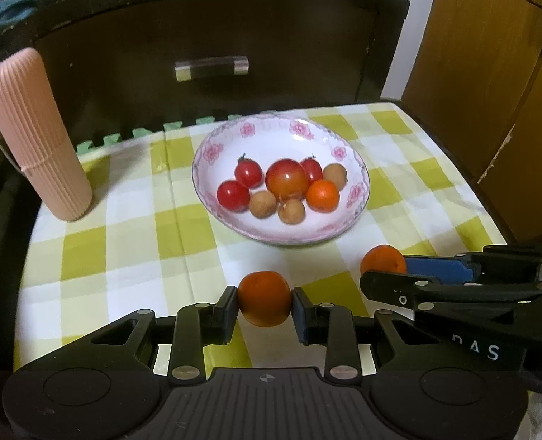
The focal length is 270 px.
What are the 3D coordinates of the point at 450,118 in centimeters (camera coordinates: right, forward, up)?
(56.4, 66.0, 32.6)

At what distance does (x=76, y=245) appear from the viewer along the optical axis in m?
0.221

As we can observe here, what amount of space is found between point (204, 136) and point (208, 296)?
0.684 feet

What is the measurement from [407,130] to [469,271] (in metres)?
0.318

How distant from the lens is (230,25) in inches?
10.01

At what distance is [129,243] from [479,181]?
2.770ft

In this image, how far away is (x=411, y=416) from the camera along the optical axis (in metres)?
0.040

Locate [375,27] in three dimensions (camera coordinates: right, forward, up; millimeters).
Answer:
(148, 284, 272)

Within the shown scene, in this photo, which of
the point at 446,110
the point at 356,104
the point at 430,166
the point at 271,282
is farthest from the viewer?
the point at 446,110

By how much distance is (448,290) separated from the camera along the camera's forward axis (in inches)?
3.84

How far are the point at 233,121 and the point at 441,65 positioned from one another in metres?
0.779

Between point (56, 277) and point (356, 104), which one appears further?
point (356, 104)

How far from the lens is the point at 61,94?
23.9 centimetres

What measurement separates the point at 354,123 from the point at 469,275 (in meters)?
0.299

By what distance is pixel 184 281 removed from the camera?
0.218 m

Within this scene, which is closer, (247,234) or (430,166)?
(247,234)

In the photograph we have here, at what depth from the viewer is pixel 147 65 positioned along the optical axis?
0.861 feet

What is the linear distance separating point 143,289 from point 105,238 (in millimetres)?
74

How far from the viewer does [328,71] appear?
337mm

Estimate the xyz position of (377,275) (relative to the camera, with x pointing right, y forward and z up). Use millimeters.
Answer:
(62, 145, -32)

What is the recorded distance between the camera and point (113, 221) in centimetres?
24.4

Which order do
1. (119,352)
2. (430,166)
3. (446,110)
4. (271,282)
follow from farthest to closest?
(446,110) > (430,166) > (271,282) > (119,352)

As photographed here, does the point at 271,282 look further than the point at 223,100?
No
